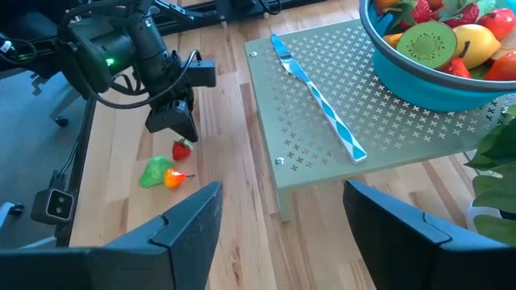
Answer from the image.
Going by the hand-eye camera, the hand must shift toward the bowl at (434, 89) up.
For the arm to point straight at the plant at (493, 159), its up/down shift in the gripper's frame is 1.5 in down.
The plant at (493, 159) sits 9.2 in from the gripper's fingertips.
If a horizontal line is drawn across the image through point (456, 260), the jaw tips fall above it.
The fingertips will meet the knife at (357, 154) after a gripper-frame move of 3.3 in right, 1.8 in down and 5.9 in forward.
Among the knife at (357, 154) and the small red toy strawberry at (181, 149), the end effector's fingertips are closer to the knife.
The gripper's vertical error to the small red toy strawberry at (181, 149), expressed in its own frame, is 4.4 in down.
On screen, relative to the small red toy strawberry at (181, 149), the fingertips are lower.
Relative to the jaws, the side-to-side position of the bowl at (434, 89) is 5.8 in right.
